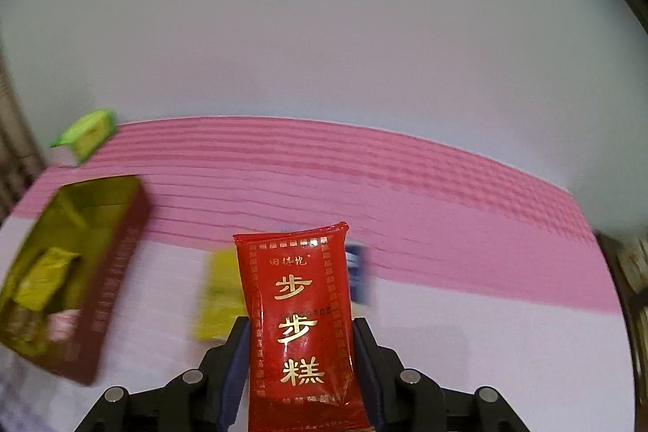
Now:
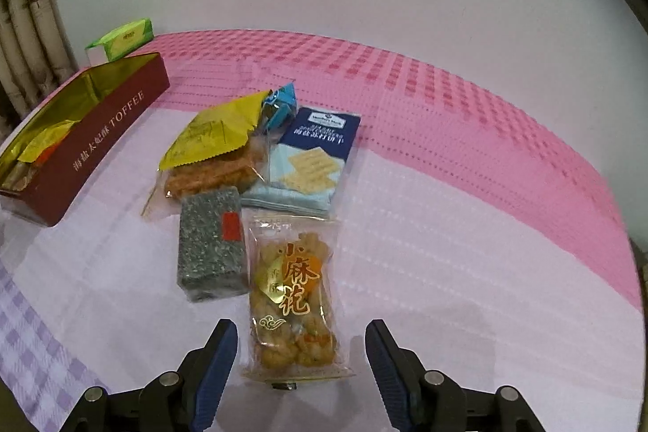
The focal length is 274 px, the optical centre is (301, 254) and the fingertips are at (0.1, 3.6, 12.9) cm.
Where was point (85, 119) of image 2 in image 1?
[87, 265]
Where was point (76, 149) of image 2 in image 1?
[91, 311]
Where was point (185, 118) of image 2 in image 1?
[189, 258]
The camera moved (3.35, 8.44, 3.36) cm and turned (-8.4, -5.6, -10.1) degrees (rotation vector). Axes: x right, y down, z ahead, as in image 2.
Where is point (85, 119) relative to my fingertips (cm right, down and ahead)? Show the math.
Same point in image 1: (87, 265)
Lens distortion: too large to triangulate
Estimated depth ≈ 16.9 cm
Right of the camera ≈ -19.8 cm
Down from the camera ≈ -12.4 cm
From the fingertips = (right, down, depth) − fingertips = (-19.8, -12.4, 16.9) − (0.1, 3.6, 12.9) = (-19.9, -16.0, 4.0) cm
Would the fingertips close on that exact spot? no
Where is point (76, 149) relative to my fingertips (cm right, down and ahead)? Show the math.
Same point in image 1: (91, 311)
Lens distortion: too large to triangulate
Estimated depth ≈ 17.1 cm
Right of the camera ≈ -20.3 cm
Down from the camera ≈ -9.4 cm
From the fingertips = (right, down, depth) − fingertips = (-20.3, -9.4, 17.1) − (0.1, 3.6, 12.9) = (-20.4, -13.0, 4.2) cm
Would the fingertips close on that exact spot? no
